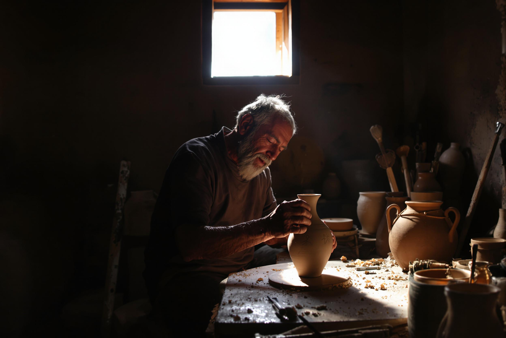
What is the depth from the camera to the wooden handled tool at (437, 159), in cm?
341.6
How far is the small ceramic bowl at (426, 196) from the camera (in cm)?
285.5
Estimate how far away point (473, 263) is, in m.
1.242
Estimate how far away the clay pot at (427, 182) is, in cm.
308.8
